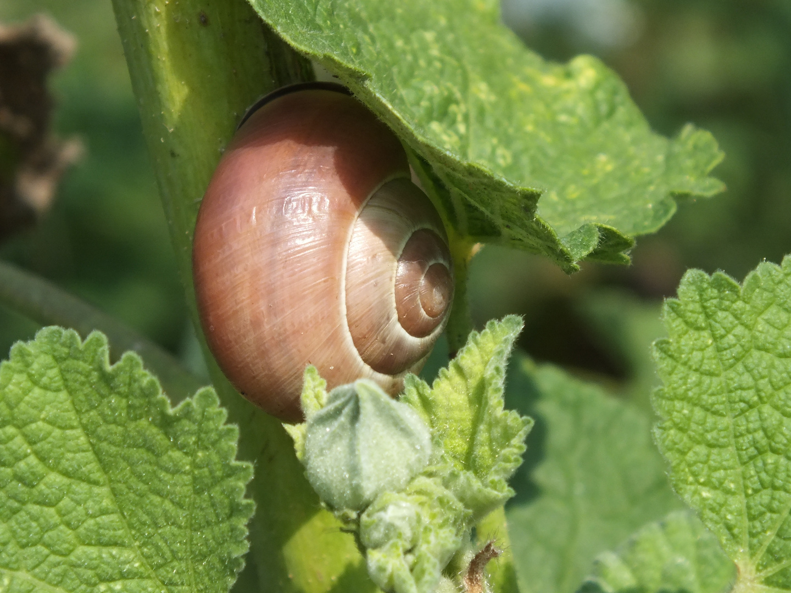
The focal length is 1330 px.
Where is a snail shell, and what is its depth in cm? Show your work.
Pixel: (319, 251)
Edge pixels: (300, 418), (312, 88)
Span in the image = √((312 - 300)² + (418 - 88)²) = 330 px
Actual span ≈ 2.1 cm
Depth = focal length × actual span / span in the image = 1330 × 2.1 / 330 = 8.5 cm
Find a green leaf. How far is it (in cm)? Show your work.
Pixel: (475, 417)
Edge pixels: (474, 333), (478, 518)
Span in the image = √((478 - 474)² + (518 - 333)²) = 185 px
Actual span ≈ 1.1 cm
Depth = focal length × actual span / span in the image = 1330 × 1.1 / 185 = 7.9 cm
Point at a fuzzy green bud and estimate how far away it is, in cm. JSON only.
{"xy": [363, 445], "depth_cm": 7.1}
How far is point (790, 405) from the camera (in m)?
0.08
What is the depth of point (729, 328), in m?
0.08
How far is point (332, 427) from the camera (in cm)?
7.2
